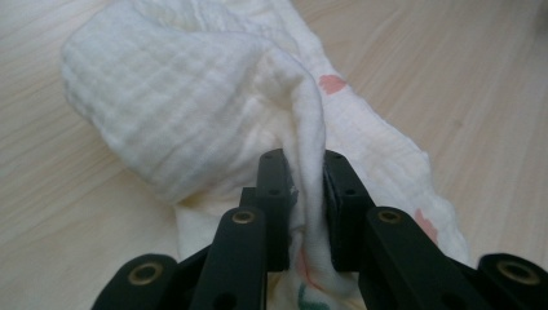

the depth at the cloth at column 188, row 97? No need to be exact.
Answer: about 0.09 m
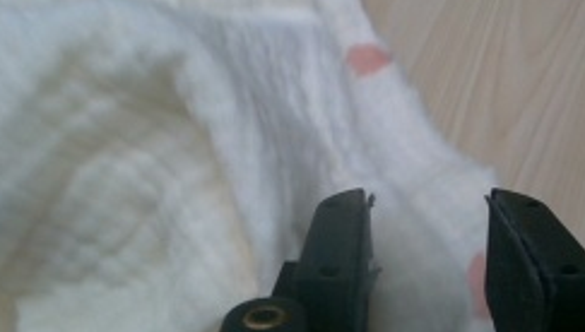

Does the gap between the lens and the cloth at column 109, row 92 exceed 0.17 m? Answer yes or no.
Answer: no
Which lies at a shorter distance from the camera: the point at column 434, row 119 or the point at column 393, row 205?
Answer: the point at column 393, row 205
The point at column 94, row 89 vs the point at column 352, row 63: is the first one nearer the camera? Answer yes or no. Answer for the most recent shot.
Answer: yes
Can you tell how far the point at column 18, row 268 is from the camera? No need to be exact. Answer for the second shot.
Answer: about 0.12 m
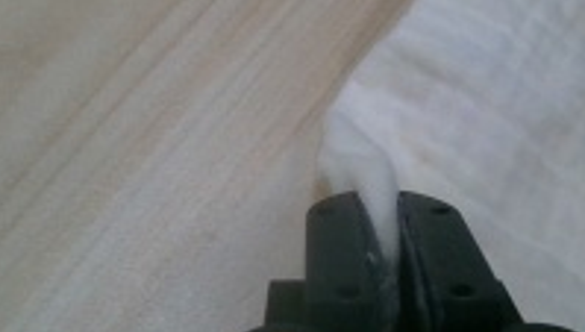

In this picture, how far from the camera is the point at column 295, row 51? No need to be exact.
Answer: about 0.14 m
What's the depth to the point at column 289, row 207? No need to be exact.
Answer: about 0.12 m
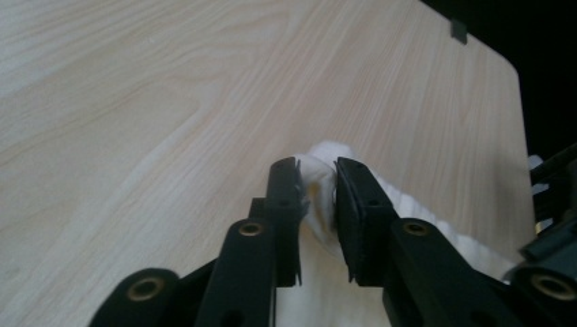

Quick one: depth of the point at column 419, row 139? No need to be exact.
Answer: about 0.21 m
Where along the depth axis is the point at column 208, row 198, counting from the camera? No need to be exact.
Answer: about 0.13 m
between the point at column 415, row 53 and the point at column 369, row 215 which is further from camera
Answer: the point at column 415, row 53
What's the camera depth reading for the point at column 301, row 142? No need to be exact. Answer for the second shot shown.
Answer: about 0.14 m
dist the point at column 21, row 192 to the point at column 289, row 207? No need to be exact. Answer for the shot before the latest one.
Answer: about 0.05 m
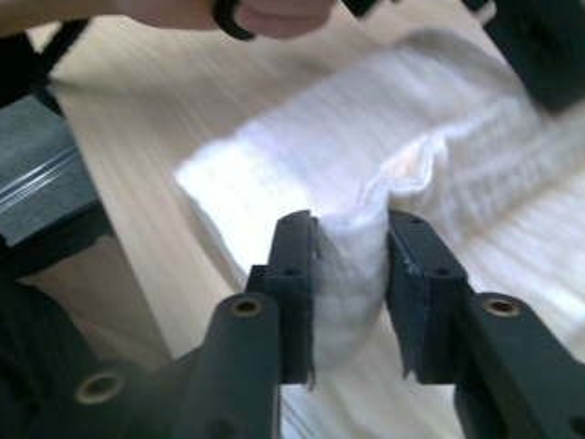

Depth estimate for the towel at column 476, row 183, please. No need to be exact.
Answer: about 0.14 m
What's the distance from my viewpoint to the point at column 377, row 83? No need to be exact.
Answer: about 0.17 m
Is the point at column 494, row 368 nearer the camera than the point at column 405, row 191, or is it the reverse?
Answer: the point at column 494, row 368
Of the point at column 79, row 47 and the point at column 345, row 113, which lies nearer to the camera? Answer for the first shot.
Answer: the point at column 79, row 47
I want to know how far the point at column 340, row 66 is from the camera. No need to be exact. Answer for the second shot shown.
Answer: about 0.17 m
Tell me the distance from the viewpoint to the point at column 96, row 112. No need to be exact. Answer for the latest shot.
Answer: about 0.23 m
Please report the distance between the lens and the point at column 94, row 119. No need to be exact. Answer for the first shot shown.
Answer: about 0.09 m
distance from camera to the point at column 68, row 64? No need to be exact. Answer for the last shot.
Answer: about 0.27 m
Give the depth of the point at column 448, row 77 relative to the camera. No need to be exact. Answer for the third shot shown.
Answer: about 0.12 m
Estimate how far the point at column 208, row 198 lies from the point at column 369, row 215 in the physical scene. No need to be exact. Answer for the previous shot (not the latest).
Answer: about 0.08 m
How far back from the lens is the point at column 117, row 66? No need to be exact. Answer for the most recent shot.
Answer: about 0.26 m
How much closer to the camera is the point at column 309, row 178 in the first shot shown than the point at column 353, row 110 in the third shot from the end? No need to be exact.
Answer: 0.02 m
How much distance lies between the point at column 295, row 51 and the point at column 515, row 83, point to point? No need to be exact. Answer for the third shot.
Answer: about 0.05 m
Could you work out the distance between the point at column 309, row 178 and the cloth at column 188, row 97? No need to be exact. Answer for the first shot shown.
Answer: about 0.05 m
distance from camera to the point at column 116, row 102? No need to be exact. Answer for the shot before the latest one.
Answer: about 0.14 m
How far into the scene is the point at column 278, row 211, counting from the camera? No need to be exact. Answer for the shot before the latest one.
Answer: about 0.07 m
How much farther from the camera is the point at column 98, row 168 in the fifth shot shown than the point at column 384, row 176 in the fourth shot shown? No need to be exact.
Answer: 0.03 m
